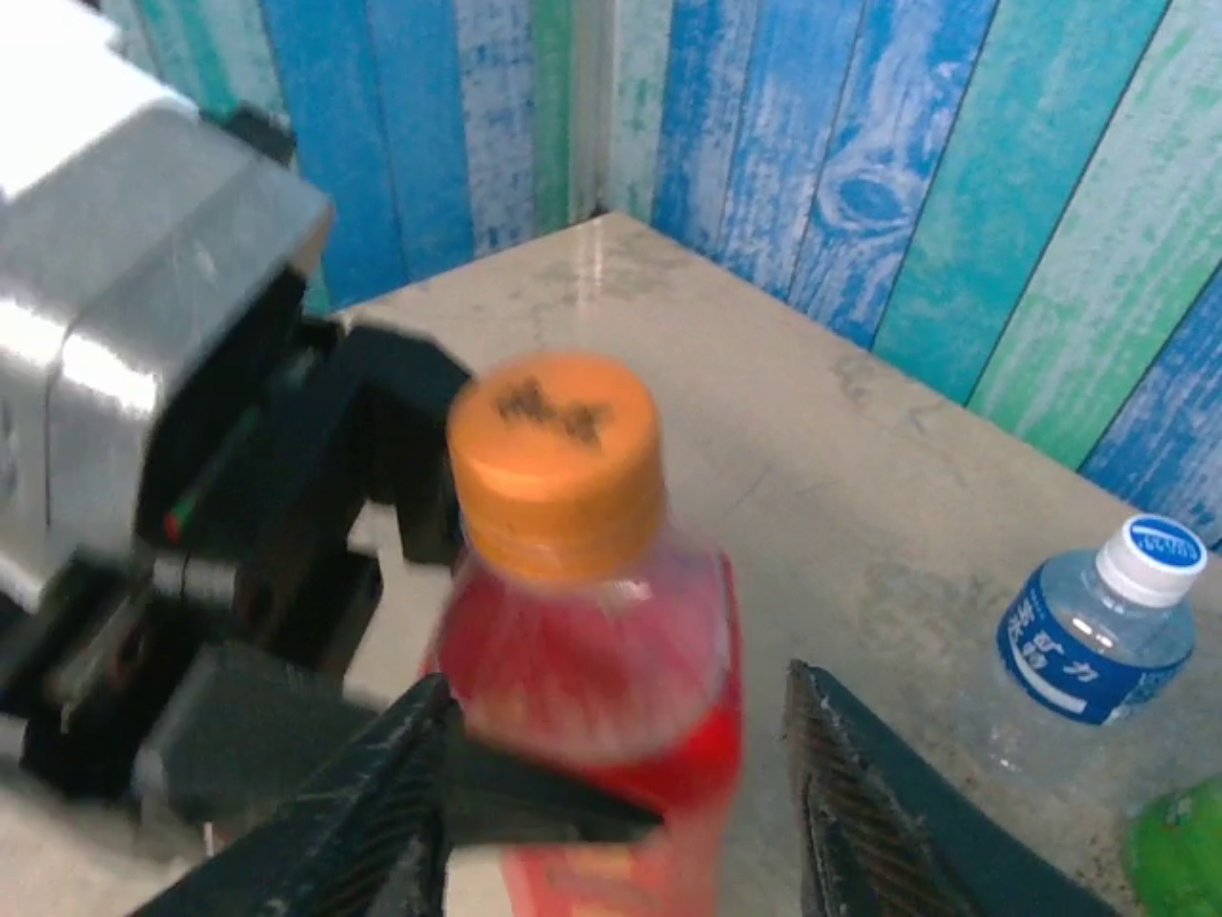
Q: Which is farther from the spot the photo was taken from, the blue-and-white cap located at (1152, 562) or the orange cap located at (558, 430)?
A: the blue-and-white cap
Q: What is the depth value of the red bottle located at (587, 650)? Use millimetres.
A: about 114 millimetres
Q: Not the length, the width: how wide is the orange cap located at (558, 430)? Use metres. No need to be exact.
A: about 0.03 metres
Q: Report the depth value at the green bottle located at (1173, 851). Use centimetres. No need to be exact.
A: about 32 centimetres
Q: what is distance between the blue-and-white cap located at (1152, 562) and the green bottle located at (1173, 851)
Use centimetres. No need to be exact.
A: about 14 centimetres
